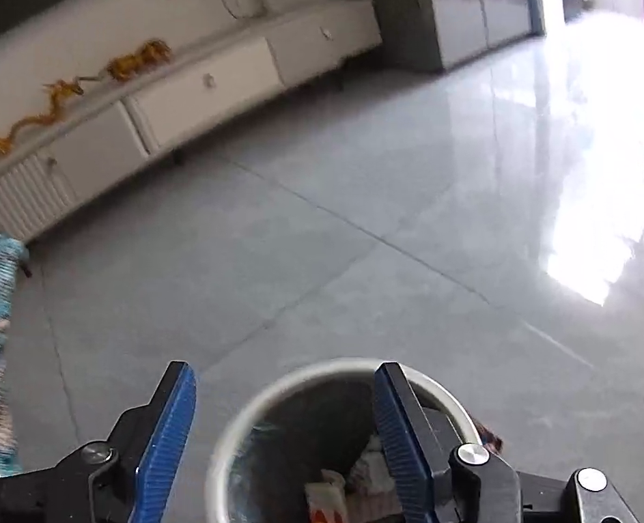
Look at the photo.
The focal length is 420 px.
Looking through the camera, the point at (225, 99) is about 1465 millimeters away.
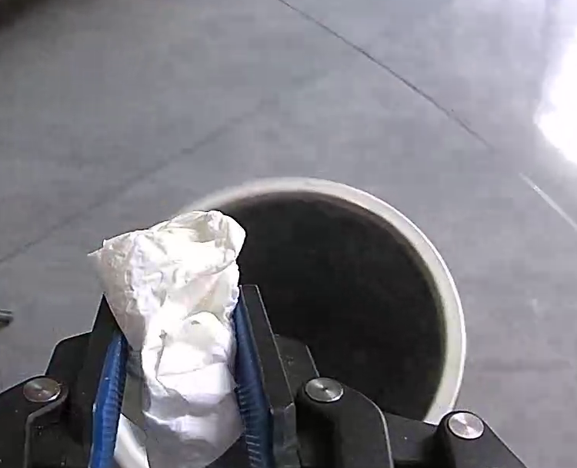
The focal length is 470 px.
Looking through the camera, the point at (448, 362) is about 266 millimeters away.
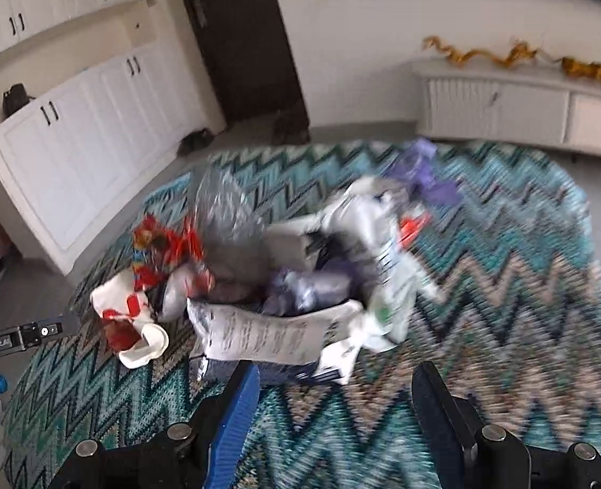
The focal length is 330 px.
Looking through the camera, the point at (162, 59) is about 1999 millimeters away.
